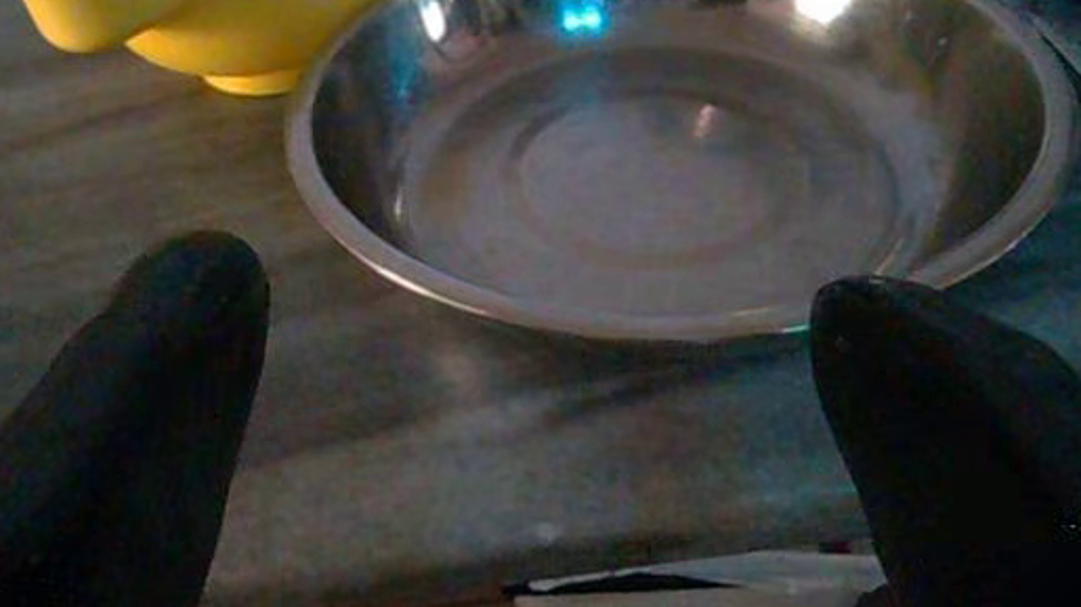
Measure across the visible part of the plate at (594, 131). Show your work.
True size ≈ 15.6 cm
Edges: (286, 131), (1077, 131)
Apparent size = 1077 - 286 = 791 px
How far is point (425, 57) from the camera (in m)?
0.215
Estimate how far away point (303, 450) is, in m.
0.152
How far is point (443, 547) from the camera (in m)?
0.136
